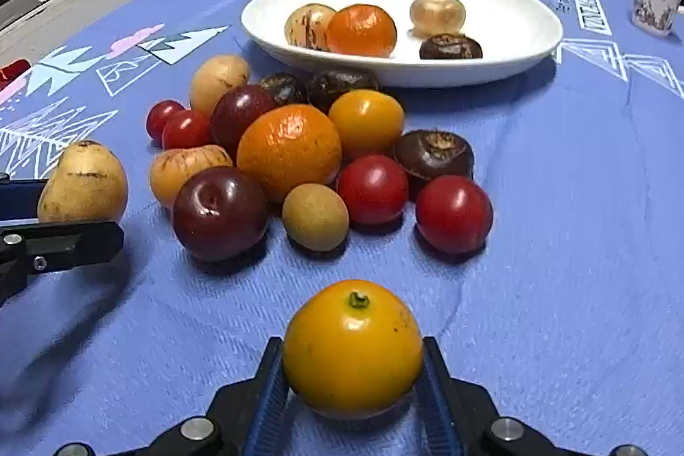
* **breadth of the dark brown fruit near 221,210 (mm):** 39
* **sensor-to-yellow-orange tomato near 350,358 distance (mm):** 94
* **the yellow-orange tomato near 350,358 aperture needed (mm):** 35
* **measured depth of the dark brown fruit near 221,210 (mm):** 154
